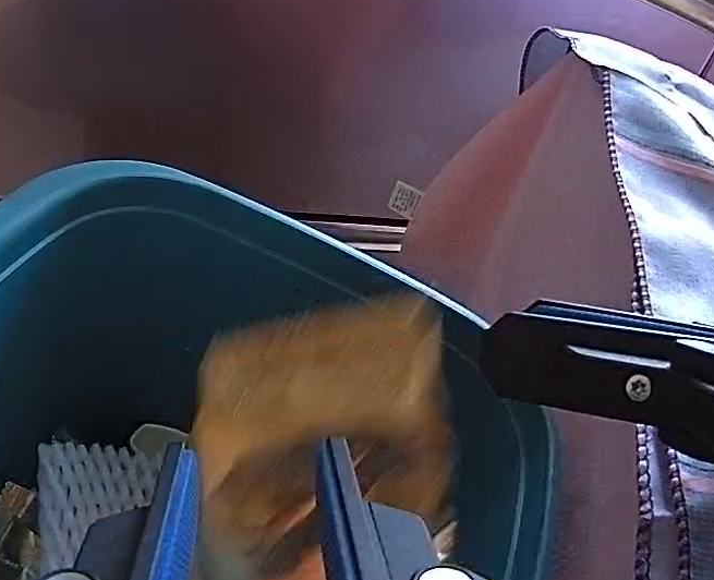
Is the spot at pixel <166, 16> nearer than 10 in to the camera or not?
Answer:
No.
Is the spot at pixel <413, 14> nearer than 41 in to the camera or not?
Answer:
Yes.
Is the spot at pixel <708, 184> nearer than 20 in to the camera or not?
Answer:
Yes.
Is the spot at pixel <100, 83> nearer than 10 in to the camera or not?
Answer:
No.
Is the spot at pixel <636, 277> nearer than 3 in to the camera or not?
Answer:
No.
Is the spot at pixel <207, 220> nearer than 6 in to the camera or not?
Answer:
No.
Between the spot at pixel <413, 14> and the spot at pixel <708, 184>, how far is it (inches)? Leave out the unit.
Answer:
12.0
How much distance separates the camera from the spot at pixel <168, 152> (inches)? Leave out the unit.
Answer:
20.5
